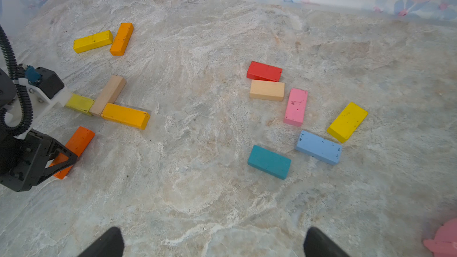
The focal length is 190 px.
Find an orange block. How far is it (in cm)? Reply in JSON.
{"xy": [122, 39], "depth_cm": 45.2}
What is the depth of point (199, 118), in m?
0.360
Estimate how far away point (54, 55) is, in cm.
48.0
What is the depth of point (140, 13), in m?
0.506
